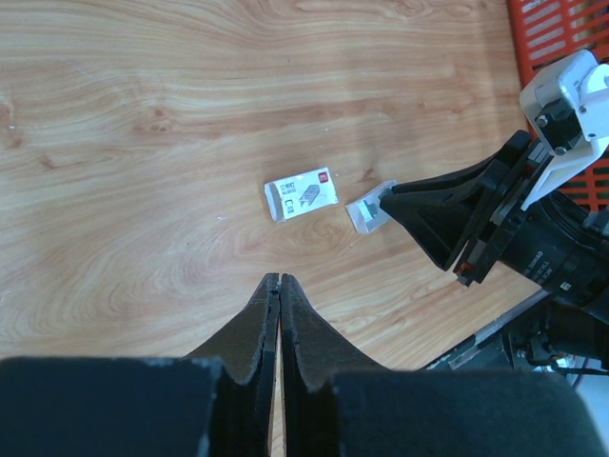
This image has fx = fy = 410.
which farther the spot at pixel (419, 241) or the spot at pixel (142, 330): The spot at pixel (419, 241)
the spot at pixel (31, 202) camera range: 23 cm
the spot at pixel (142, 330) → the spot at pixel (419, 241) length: 22 cm
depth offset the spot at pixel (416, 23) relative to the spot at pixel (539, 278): 15 cm
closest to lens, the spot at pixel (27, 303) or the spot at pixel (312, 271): The spot at pixel (27, 303)
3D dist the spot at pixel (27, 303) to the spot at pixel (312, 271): 21 cm
